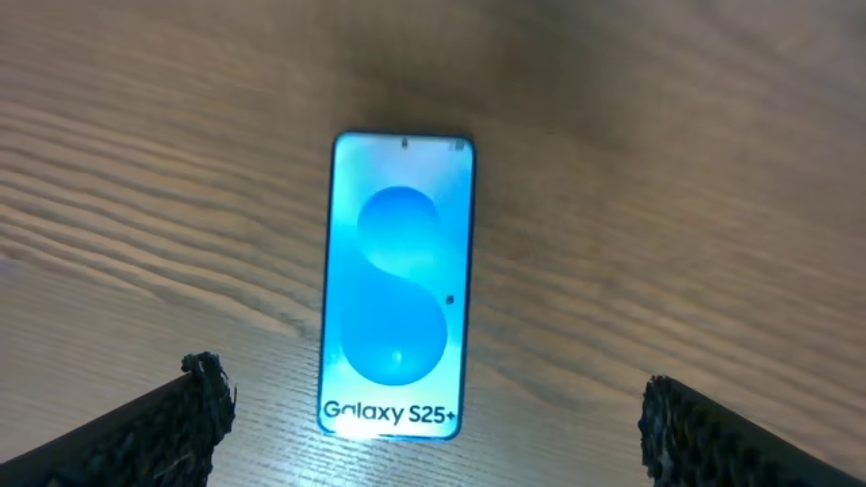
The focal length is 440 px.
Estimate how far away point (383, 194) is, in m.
0.226
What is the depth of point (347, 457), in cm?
23.5
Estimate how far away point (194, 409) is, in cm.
8.4
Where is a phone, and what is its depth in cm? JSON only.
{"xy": [395, 306], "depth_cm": 22.6}
